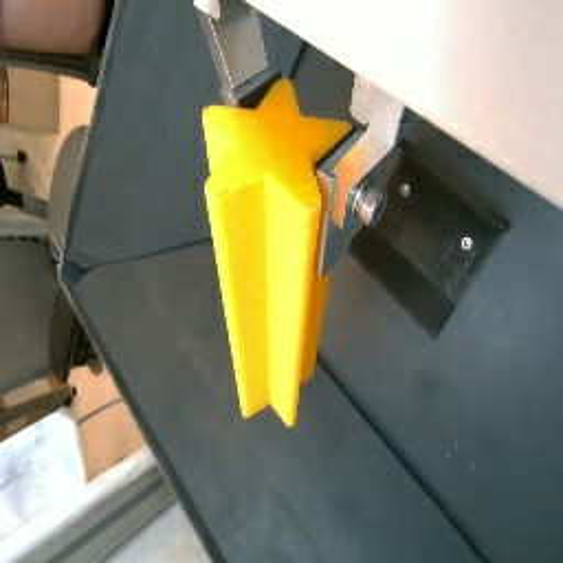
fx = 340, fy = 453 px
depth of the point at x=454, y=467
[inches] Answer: 15.0 in
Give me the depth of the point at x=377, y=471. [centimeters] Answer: 40.0 cm
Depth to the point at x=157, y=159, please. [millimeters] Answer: 475 mm
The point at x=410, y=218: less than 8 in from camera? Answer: no
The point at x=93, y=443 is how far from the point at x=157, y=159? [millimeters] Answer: 2181 mm
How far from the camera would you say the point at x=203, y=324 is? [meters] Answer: 0.480 m
